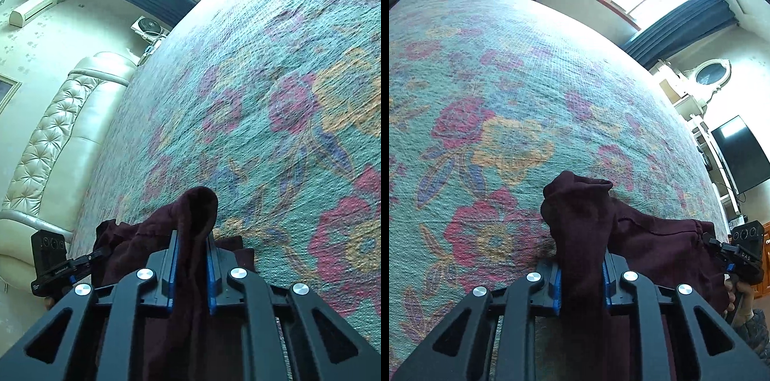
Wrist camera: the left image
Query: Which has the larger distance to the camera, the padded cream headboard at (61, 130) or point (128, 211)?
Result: The padded cream headboard at (61, 130), by depth.
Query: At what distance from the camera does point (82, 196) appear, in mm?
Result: Estimated at 1126 mm.
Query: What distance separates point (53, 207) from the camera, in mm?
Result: Looks like 1046 mm.
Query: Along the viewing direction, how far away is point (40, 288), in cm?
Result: I'd say 18.8 cm.
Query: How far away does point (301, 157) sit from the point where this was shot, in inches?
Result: Close to 4.7 in.
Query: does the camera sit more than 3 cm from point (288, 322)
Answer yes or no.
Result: Yes.
